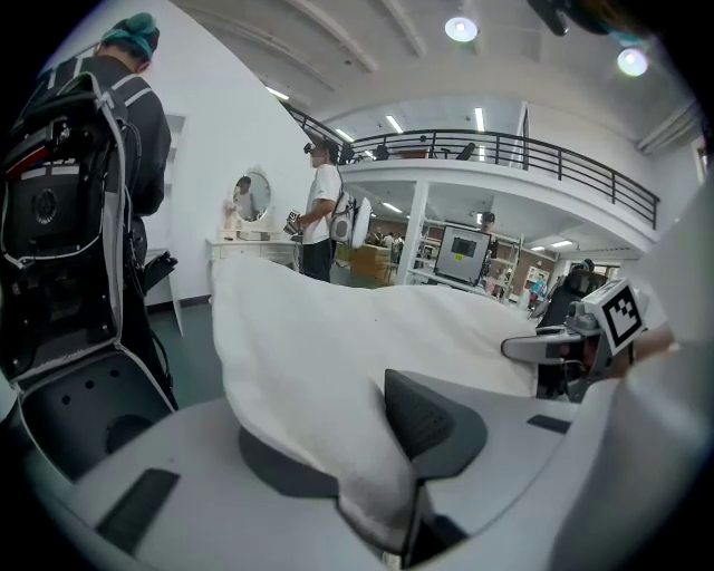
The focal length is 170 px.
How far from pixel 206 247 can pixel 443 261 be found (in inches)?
92.40

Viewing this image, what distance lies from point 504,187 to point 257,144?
3.761 metres

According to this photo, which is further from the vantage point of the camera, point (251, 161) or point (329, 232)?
point (251, 161)

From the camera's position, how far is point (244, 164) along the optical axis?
4.545ft

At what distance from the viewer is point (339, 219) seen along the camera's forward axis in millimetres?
1169

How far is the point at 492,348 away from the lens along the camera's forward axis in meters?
0.168

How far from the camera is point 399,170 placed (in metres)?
3.118

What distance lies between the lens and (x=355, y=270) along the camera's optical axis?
4349mm

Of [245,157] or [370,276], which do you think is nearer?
[245,157]

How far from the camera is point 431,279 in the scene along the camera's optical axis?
1436 mm

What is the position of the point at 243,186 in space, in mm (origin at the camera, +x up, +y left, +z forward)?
(1118, 1277, 1483)

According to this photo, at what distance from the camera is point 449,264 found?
4.687 ft

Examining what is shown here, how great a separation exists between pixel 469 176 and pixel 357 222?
282.5 centimetres

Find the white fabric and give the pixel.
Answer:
(334, 389)

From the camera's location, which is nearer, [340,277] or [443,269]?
[443,269]

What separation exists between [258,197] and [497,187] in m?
3.707

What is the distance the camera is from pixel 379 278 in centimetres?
405.3

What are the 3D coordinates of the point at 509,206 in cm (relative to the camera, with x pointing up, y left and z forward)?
(170.6, -315.0, 264.8)
